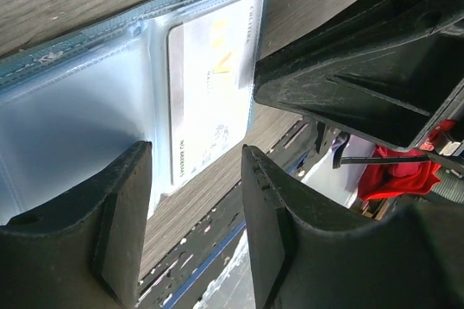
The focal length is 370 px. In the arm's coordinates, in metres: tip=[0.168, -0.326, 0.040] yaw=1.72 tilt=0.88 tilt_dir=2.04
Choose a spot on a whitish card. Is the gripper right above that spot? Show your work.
Whitish card: at (210, 89)
Spot straight below the gripper: (163, 130)
Gap right in the image ~ 0.028 m
Gap up in the image ~ 0.008 m
Image right, in the arm's axes = (cos(yaw), sin(yaw)) = (cos(1.72), sin(1.72)) = (-0.149, 0.989)
Image up, in the arm's axes = (-sin(yaw), cos(yaw)) = (-0.989, -0.149)
Move = gap right * image right + gap up * image up = 0.028 * (-0.149, 0.989) + 0.008 * (-0.989, -0.149) = (-0.012, 0.027) m
Goal = tip + move = (0.168, -0.326) + (-0.012, 0.027) = (0.156, -0.299) m
Length of the move = sqrt((-0.012)**2 + 0.027**2) = 0.030 m
Lined up (within 0.02 m)? 0.030 >= 0.02, so no
